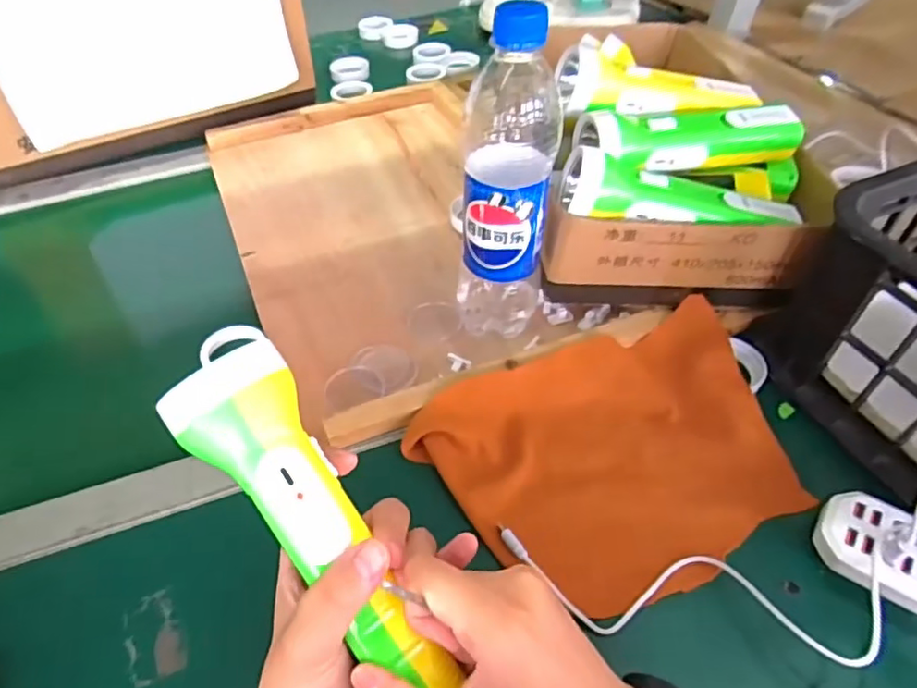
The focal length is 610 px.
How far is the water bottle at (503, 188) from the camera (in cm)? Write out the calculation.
Endpoints: (519, 0), (507, 337)
Real size ≈ 23.3 cm
Size in the image = √((519 − 507)² + (337 − 0)²) = 337 px
Distance from the camera = focal length × real size ÷ size in the image = 610 × 23.3 ÷ 337 = 42.2 cm
